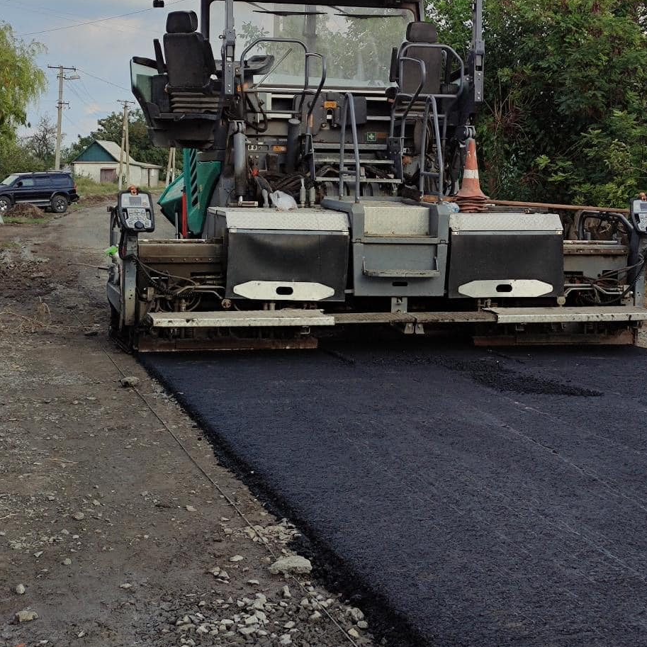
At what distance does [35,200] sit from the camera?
151 ft

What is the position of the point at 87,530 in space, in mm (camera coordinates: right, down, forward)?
(-916, 803, 5191)

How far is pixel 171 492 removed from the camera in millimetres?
5746

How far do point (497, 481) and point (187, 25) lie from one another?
5.56 m

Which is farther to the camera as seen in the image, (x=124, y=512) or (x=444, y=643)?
(x=124, y=512)

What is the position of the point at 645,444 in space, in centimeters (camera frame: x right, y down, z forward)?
(163, 61, 644)

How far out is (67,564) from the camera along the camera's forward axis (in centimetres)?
475

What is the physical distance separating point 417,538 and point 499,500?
0.65 metres

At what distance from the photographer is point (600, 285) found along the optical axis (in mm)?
9790

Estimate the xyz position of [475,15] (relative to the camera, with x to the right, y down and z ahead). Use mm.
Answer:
(1145, -2320, 9493)

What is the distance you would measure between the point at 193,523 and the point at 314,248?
3.88 m

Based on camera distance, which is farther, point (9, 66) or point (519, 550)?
point (9, 66)

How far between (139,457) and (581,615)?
9.75ft

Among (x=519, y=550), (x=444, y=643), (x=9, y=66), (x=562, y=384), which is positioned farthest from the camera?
(x=9, y=66)

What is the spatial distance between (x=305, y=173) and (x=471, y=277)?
160cm

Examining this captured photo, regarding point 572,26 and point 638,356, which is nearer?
point 638,356

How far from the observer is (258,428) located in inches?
271

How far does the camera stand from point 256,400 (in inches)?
302

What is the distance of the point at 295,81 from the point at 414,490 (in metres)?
5.02

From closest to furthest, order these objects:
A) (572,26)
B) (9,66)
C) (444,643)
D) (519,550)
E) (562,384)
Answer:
(444,643), (519,550), (562,384), (572,26), (9,66)

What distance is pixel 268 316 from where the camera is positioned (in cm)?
894

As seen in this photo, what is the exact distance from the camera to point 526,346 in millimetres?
9726

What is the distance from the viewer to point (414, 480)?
18.8 ft
